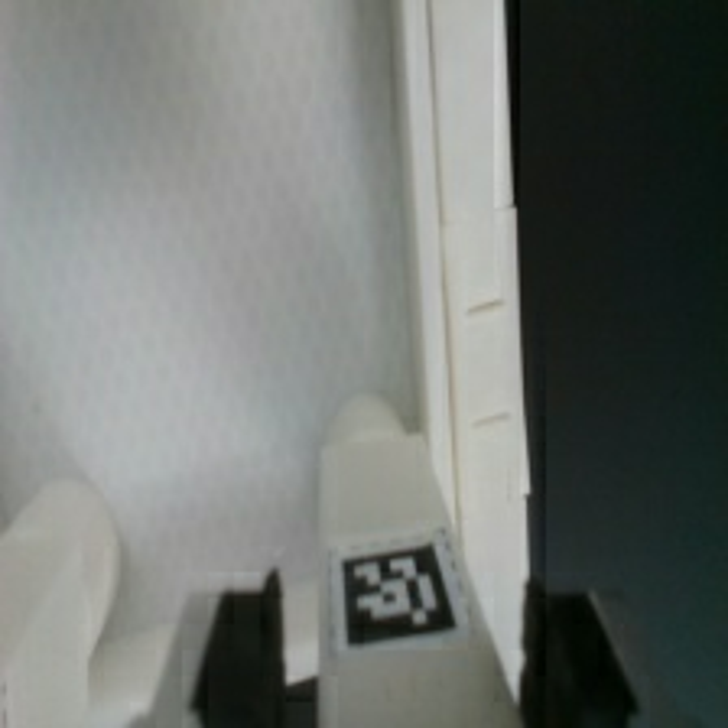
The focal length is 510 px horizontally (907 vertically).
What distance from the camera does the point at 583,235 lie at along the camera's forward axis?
0.184 m

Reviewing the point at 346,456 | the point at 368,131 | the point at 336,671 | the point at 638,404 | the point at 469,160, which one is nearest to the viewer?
the point at 336,671

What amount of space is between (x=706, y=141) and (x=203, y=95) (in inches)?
6.89

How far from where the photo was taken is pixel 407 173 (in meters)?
0.156

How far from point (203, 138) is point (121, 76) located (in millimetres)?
26

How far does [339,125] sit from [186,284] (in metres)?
0.058

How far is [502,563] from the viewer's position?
163 millimetres

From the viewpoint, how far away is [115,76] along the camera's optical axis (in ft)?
0.522

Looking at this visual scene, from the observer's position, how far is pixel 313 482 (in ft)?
0.595

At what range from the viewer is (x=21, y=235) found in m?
0.162

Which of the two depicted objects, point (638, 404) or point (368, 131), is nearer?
point (368, 131)

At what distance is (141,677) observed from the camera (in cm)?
17.2

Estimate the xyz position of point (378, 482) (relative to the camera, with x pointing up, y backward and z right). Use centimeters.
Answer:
(-1.5, -11.3, 0.2)

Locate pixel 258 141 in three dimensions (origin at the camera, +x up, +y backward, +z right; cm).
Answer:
(3.9, -16.6, -3.6)

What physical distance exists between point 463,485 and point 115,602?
122 millimetres

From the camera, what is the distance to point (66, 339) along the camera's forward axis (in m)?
0.167

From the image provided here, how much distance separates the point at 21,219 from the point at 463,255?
0.451ft

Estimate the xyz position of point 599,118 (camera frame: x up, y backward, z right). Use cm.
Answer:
(4.7, -17.9, 8.0)

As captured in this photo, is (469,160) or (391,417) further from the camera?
(391,417)

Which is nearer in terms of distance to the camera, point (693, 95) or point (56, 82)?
point (56, 82)

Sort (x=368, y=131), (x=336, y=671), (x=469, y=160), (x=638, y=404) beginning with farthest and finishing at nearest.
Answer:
(x=638, y=404) > (x=368, y=131) > (x=469, y=160) > (x=336, y=671)

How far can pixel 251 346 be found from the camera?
0.173m

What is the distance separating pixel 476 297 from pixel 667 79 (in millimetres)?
90
